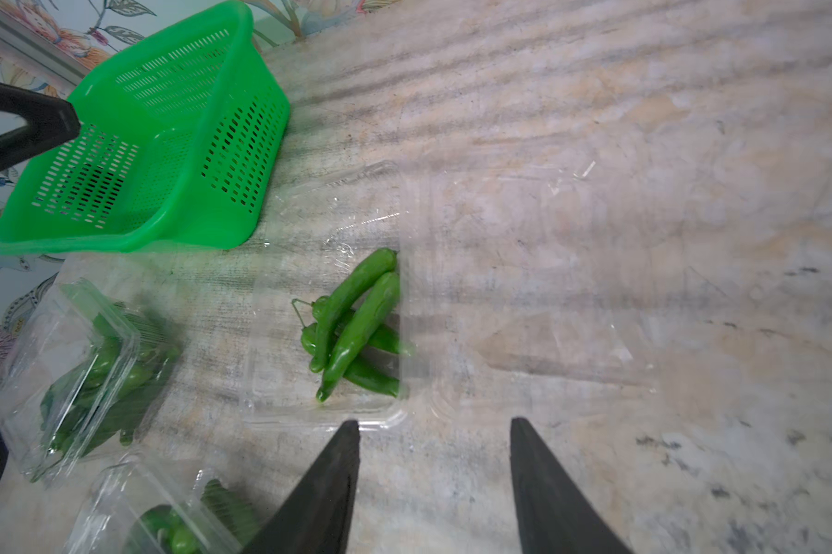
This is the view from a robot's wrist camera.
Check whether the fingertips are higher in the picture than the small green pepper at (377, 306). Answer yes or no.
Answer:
No.
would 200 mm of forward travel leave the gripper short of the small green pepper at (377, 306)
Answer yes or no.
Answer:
No.
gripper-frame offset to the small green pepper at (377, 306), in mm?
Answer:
42 left, 39 down, 128 forward
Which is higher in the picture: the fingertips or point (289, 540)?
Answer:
The fingertips.
